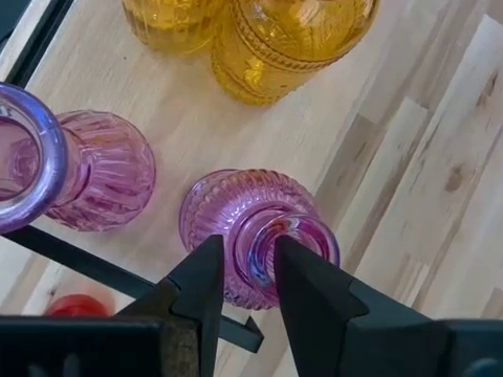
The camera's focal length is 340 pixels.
need to line the fingers up with the yellow vase seen at (284, 37), which way, left or right?
right
Looking at the image, is the small vase seen at (4, 162) situated on the gripper's left or right?
left
How far forward is the yellow vase seen at (284, 37), measured from the fingertips along where the gripper points?
around 0.056m
